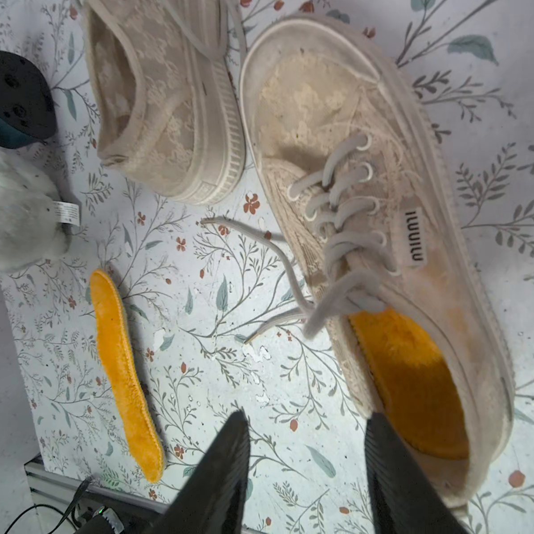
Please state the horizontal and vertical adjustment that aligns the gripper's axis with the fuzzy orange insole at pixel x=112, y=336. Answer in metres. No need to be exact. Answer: left: 0.22 and down: 0.13
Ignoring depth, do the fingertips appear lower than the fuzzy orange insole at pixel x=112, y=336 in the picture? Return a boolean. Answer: true
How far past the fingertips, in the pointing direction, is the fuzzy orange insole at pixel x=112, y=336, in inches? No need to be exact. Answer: 8
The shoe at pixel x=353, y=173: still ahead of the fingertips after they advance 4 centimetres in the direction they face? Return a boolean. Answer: true
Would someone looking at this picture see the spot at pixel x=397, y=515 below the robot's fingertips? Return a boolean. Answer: true
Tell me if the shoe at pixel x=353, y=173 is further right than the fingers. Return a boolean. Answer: true
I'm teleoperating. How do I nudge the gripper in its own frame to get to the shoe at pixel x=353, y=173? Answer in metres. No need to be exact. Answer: right: 0.02, up: 0.06 and forward: 0.08
